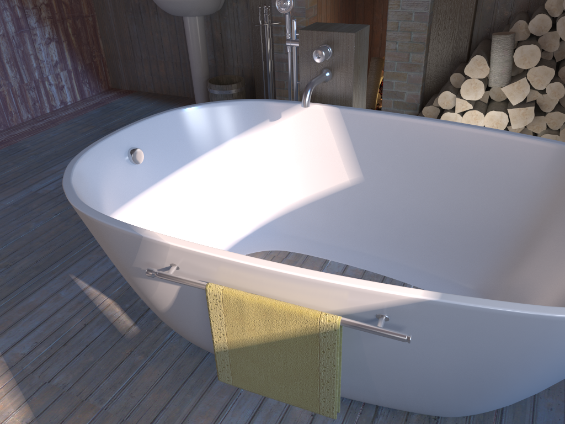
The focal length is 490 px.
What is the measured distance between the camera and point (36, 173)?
3228 millimetres

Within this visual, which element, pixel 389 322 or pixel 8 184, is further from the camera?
pixel 8 184

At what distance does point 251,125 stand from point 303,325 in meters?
1.33

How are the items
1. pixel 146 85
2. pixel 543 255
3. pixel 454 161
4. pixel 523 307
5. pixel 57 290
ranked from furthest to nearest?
pixel 146 85 > pixel 57 290 > pixel 454 161 > pixel 543 255 > pixel 523 307

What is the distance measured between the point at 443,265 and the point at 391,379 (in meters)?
0.86

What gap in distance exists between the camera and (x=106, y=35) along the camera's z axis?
4613 mm

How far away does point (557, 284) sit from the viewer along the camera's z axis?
1.73 m

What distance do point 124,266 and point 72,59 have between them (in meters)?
3.55

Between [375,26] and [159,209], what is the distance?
11.0ft

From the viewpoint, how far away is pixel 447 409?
1.41 m

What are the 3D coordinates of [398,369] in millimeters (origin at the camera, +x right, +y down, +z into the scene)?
(306, 416, 1297)

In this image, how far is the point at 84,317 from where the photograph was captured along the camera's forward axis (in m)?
2.02

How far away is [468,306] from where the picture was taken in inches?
41.2

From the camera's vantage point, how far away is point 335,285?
1.13m

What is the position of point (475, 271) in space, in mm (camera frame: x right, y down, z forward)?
(788, 243, 2001)

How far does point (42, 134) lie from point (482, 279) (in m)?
3.39

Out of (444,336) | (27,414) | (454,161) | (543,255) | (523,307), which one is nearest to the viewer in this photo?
(523,307)

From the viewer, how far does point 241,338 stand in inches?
51.8

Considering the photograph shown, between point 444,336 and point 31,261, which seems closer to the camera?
point 444,336

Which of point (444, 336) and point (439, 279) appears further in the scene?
point (439, 279)

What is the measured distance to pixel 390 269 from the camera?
218cm

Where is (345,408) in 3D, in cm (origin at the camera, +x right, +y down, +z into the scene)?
(20, 64, 159)

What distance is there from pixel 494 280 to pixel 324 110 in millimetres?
1009
